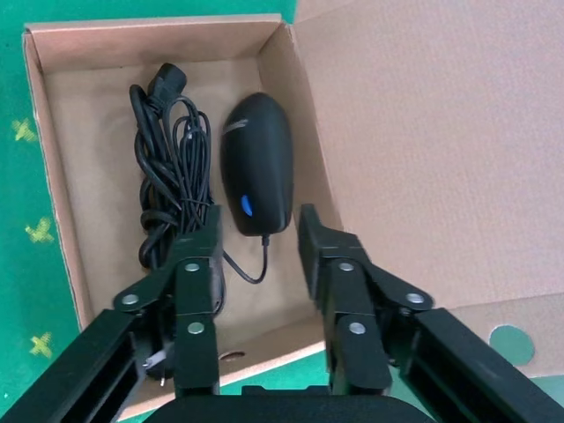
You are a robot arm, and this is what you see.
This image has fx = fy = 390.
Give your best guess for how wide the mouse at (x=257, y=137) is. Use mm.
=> approx. 52 mm
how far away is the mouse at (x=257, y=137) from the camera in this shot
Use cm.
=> approx. 26.6 cm
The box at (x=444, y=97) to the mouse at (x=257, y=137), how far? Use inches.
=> approx. 4.7 in
